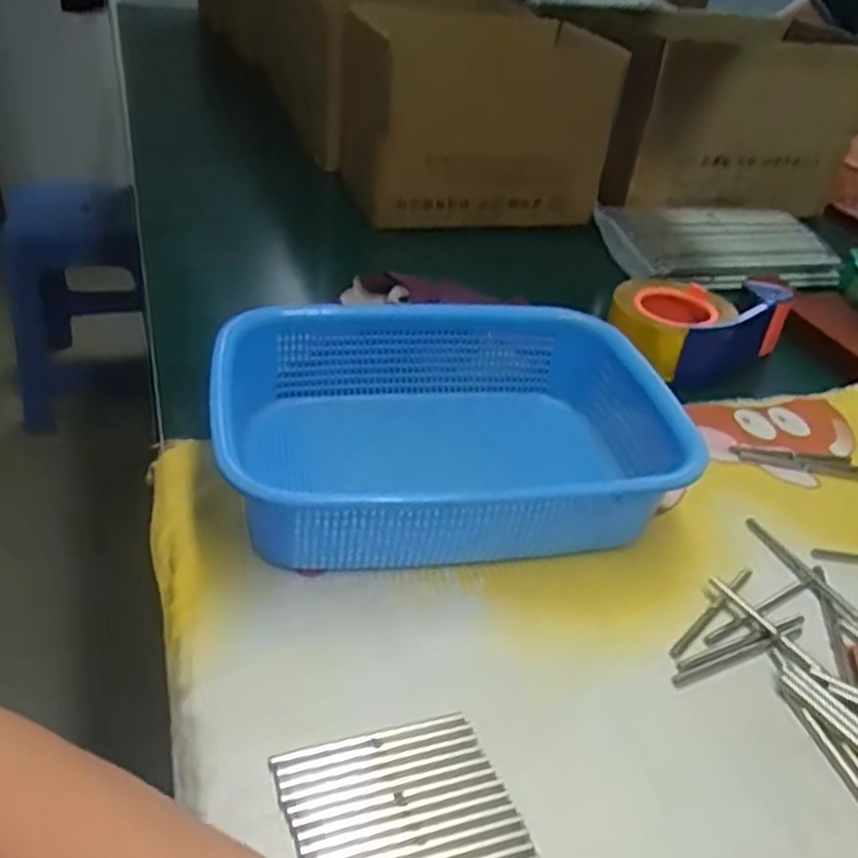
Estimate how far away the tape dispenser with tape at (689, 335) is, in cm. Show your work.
Opposite edges: (608, 319), (786, 319)
True size ≈ 15.7 cm
Size in pixels = 786 - 608 = 178 px
Focal length ≈ 780 px
Distance = focal length * true size / size in pixels = 780 * 15.7 / 178 = 68.8 cm
